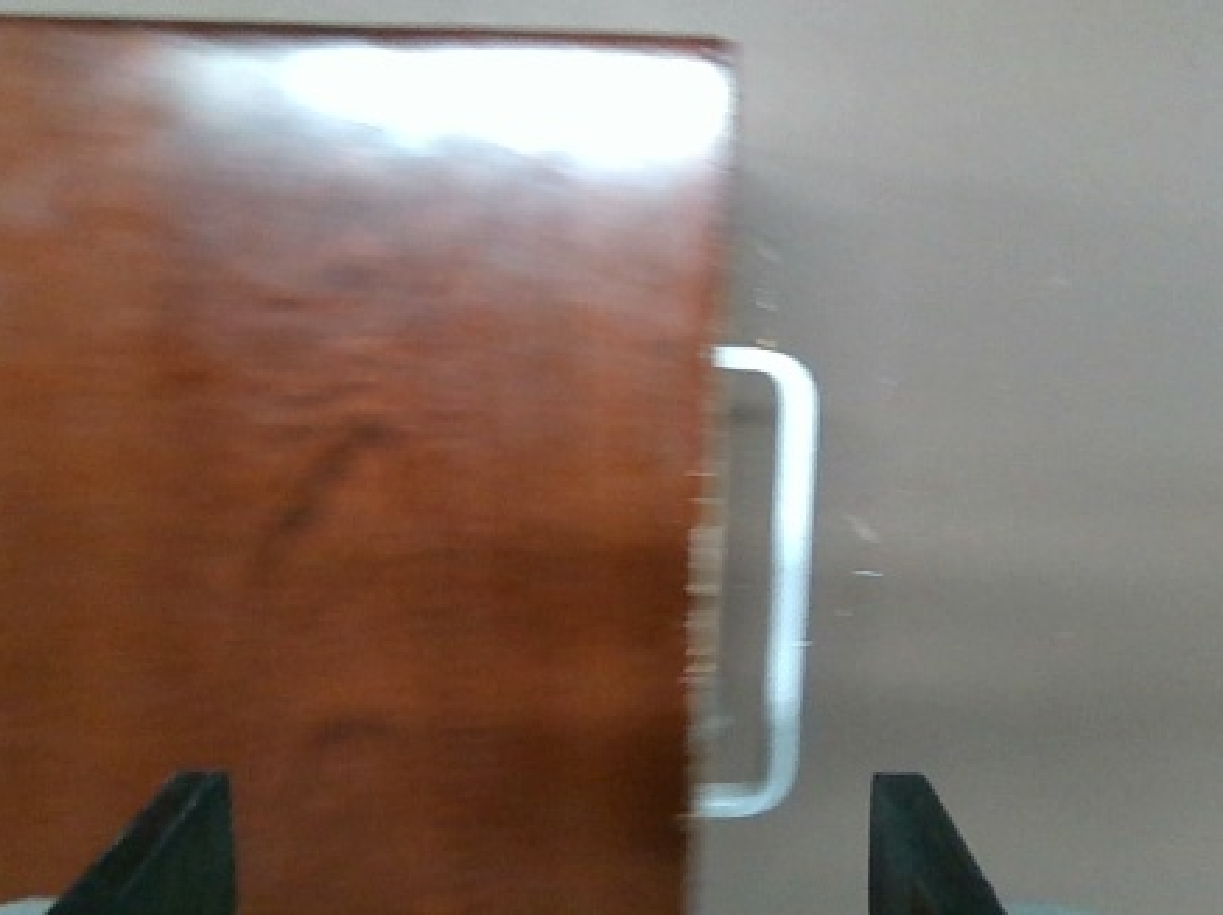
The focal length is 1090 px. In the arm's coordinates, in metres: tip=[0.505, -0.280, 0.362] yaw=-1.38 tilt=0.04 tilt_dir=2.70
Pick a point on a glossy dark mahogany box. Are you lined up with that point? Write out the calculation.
Glossy dark mahogany box: pixel (278, 524)
Where the gripper would land: (596, 542)
Offset right in the picture ≈ -0.093 m
Offset up in the picture ≈ 0.007 m
Picture right, in the arm's axes = (cos(yaw), sin(yaw)) = (cos(-1.38), sin(-1.38)) = (0.190, -0.982)
Picture up, in the arm's axes = (-sin(yaw), cos(yaw)) = (0.982, 0.190)
Move = offset right · picture right + offset up · picture up = -0.093 · (0.190, -0.982) + 0.007 · (0.982, 0.190) = (-0.011, 0.093) m
Goal = tip + move = (0.505, -0.280) + (-0.011, 0.093) = (0.494, -0.187) m
Distance to move = √((-0.011)² + 0.093²) = 0.094 m
Lined up (within 0.02 m)? 0.094 ≥ 0.02, so no
